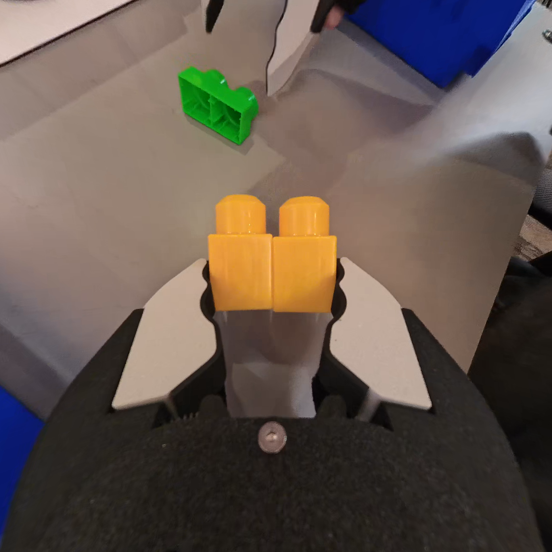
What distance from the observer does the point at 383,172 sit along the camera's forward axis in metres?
0.24

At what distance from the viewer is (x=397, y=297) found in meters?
0.21

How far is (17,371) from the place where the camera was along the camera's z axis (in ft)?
0.49

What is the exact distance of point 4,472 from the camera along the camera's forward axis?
11.9 centimetres

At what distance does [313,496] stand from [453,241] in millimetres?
268

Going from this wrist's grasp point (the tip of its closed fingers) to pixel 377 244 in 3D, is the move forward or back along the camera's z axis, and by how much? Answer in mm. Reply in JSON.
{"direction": "forward", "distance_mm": 74}

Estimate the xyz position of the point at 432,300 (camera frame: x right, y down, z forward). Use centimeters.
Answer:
(14.3, 2.2, 21.1)

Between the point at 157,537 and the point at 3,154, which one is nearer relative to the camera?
the point at 157,537

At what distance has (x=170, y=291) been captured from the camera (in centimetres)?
9.7

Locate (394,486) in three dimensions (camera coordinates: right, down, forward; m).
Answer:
(0.022, 0.038, 0.042)

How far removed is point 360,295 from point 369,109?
0.27m

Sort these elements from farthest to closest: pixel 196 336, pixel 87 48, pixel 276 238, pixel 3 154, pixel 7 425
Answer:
pixel 87 48 > pixel 3 154 > pixel 7 425 > pixel 276 238 > pixel 196 336

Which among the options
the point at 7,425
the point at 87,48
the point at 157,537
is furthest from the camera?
the point at 87,48

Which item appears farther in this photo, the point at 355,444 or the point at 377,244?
the point at 377,244

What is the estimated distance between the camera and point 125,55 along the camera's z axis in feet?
0.76

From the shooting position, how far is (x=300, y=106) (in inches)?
9.83

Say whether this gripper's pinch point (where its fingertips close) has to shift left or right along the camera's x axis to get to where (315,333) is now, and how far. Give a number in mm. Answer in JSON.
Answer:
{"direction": "right", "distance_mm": 33}

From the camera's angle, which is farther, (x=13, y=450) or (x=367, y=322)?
(x=13, y=450)

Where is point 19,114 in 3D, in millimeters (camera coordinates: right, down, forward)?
(-218, -137, 197)

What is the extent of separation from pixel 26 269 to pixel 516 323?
1.399 ft

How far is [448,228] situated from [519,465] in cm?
20.4

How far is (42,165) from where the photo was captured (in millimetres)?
188

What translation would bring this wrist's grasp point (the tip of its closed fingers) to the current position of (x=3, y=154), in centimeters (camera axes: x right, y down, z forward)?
(-21.7, -8.8, 4.2)

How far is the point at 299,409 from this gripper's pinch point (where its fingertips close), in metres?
0.11

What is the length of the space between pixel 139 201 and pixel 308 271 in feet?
0.53

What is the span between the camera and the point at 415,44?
0.28 m

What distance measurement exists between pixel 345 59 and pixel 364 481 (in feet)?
1.28
